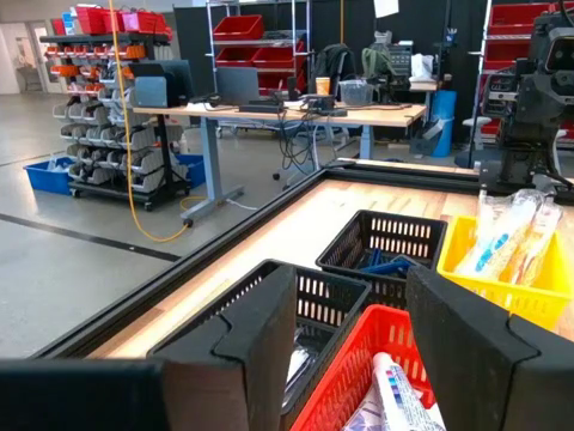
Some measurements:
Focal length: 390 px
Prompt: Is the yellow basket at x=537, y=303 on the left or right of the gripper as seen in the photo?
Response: Right.

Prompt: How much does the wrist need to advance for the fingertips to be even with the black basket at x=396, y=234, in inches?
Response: 14 in.

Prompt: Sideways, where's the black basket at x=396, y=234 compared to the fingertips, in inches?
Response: Right by 3 in.

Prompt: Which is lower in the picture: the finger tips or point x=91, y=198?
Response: The finger tips.

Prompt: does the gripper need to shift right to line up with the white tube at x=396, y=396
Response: Yes.

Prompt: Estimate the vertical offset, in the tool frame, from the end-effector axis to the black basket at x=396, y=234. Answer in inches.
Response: Down by 5 in.

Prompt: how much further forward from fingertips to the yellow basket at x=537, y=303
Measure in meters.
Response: 0.18 m.

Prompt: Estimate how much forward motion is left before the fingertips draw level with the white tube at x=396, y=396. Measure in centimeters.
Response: 10 cm.

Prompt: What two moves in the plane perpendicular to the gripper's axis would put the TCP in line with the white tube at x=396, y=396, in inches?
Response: Right by 2 in / down by 6 in.

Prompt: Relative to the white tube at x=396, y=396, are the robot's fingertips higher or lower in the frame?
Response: Higher.

